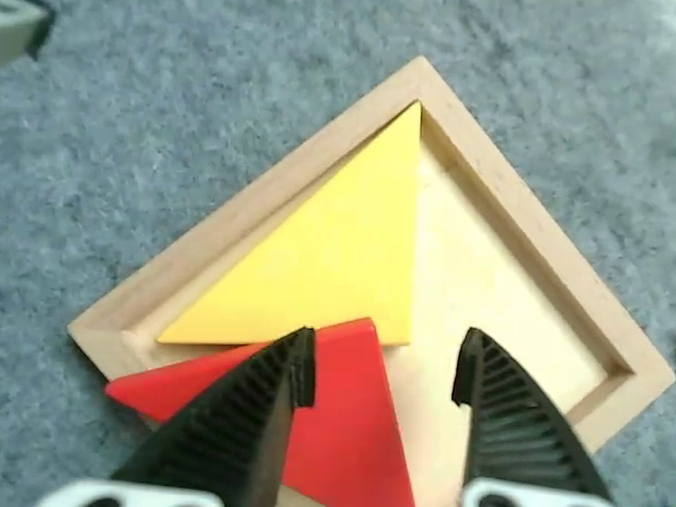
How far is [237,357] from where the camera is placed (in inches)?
5.07

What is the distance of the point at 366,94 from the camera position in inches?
5.41

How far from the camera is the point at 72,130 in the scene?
0.140 meters

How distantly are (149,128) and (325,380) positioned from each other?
0.086m

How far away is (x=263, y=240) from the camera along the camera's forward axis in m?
0.135

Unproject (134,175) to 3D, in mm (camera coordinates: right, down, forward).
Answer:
(-57, -22, 141)

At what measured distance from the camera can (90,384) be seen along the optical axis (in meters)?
0.140

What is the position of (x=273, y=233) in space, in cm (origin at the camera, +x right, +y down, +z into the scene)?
(-1.8, -0.5, 13.4)

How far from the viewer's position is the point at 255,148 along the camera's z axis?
0.144 meters

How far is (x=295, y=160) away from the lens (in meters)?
0.135

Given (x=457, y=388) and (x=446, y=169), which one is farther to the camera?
(x=446, y=169)

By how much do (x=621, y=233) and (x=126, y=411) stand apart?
0.510 ft

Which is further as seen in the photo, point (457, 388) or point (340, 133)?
point (340, 133)

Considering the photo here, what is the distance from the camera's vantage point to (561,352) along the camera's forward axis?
14.6 centimetres

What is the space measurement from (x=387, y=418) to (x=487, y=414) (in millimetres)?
45

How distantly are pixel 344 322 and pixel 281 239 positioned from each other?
0.028 m

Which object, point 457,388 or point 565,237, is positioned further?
point 565,237

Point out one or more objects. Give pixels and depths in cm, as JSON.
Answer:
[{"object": "big yellow triangle", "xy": [339, 260], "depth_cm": 13.5}, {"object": "red triangle", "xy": [347, 435], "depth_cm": 13.2}, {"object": "tray floor", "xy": [502, 303], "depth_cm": 14.5}]
